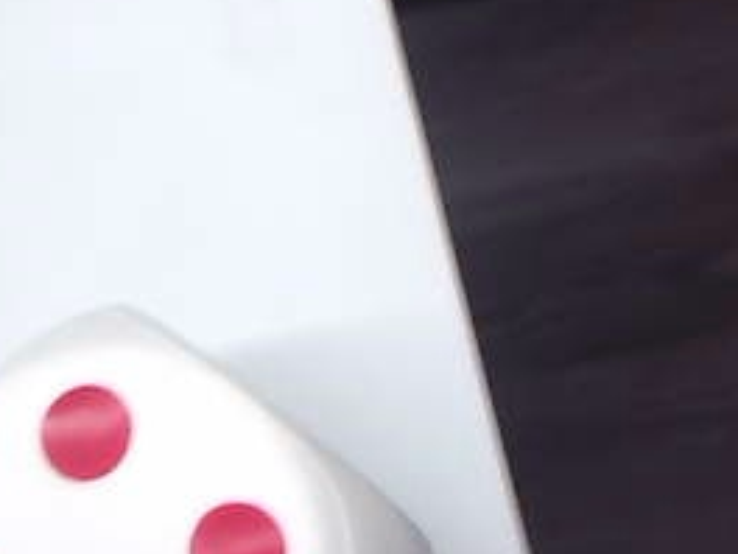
<question>Report the depth value at the spot at (82,460). Answer in centimeters.</question>
<answer>22.2</answer>
<question>Report the depth value at the spot at (300,384). Answer in centimeters.</question>
<answer>31.0</answer>
<question>Report the depth value at the spot at (568,172). Answer in centimeters.</question>
<answer>107.2</answer>
<question>Report the depth value at the spot at (60,379). Answer in centimeters.</question>
<answer>22.9</answer>
